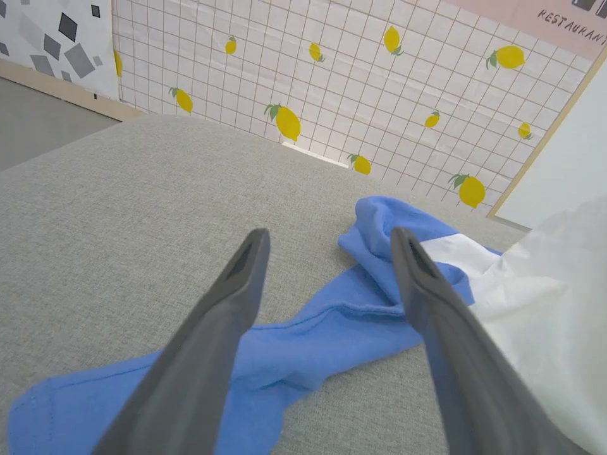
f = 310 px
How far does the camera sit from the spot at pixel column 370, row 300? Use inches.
9.1 inches
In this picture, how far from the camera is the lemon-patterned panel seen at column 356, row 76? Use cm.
79.2 centimetres
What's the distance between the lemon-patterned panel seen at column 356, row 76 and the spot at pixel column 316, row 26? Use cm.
15.7 centimetres
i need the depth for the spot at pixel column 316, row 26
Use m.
0.751 metres
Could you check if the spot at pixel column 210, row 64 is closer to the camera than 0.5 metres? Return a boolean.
False
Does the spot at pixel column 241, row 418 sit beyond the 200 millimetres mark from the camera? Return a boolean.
False
